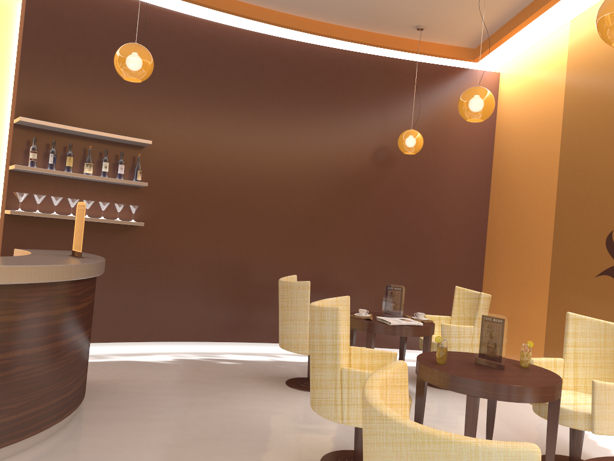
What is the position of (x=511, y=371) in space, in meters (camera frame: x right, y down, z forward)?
(1.27, 0.87, 3.29)

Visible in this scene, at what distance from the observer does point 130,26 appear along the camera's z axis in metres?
5.70

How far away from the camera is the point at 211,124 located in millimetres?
6153

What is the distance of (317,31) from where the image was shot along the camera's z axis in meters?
6.35

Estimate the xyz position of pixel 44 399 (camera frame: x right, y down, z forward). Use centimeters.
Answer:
(-158, 101, 320)

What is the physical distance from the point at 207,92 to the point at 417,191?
2.87m

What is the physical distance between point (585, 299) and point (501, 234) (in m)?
1.81

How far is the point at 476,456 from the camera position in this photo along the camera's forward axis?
1.05m

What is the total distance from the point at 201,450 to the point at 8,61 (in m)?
4.72

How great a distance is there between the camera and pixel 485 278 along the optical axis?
6.89 meters

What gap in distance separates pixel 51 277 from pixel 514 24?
5237mm

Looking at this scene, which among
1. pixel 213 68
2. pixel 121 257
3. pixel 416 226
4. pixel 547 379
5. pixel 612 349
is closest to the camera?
pixel 547 379

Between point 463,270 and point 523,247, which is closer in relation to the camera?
point 523,247

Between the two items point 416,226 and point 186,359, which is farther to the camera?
point 416,226

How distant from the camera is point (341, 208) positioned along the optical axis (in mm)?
6656

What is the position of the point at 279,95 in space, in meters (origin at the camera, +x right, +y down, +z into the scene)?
(-0.34, -1.63, 6.44)

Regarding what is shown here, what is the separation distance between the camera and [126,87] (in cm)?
571

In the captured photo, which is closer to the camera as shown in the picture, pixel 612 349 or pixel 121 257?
pixel 612 349

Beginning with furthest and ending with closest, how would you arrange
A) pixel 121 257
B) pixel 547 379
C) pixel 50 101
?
pixel 121 257, pixel 50 101, pixel 547 379

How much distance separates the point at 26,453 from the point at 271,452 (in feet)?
4.74

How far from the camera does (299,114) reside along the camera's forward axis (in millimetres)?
6522

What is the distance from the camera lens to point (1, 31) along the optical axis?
18.5 feet

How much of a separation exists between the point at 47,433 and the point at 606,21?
3.92 metres
